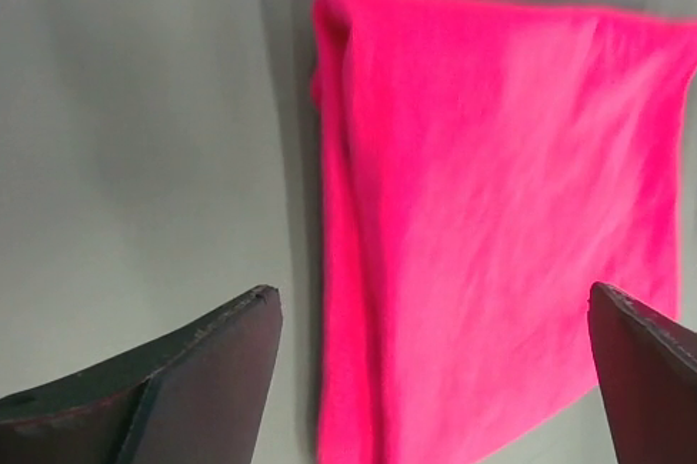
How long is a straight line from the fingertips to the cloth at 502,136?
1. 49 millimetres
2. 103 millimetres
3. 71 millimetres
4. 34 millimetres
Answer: 2
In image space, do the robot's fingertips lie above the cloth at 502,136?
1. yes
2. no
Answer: 2
